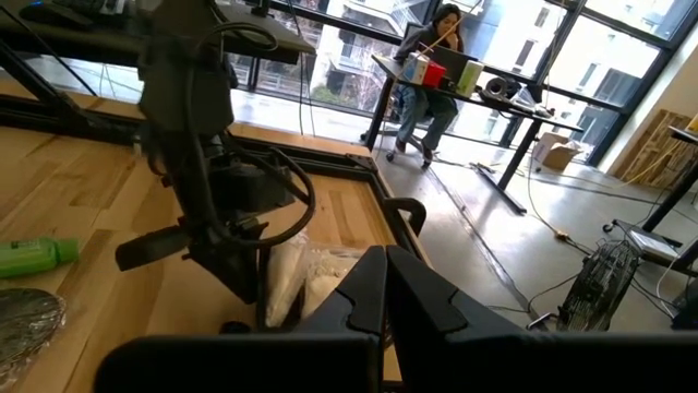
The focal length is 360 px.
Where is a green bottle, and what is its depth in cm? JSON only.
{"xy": [29, 257], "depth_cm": 33.5}
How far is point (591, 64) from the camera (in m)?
4.01
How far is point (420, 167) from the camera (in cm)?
325.0
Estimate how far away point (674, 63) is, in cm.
412.6
